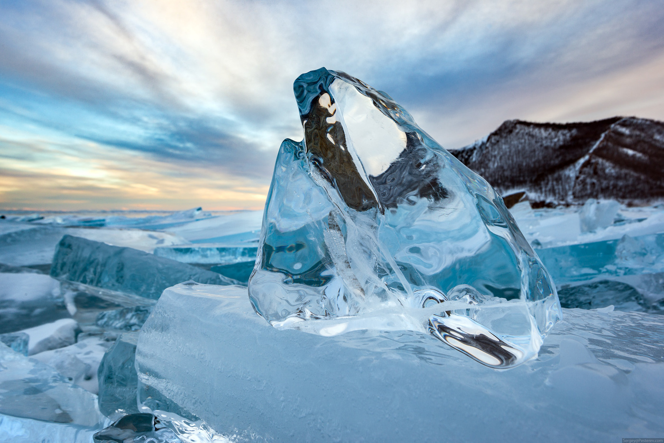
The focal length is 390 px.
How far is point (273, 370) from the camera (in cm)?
49.8
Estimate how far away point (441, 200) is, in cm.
49.1
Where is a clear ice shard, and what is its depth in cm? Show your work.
Location: (395, 230)
Edge pixels: (281, 150), (541, 336)
Apparent span = √((541 − 281)² + (336 − 150)²) = 320 px
True span ≈ 43.0 cm
Depth = focal length × true span / apparent span = 390 × 43.0 / 320 = 52.4 cm
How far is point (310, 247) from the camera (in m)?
0.559
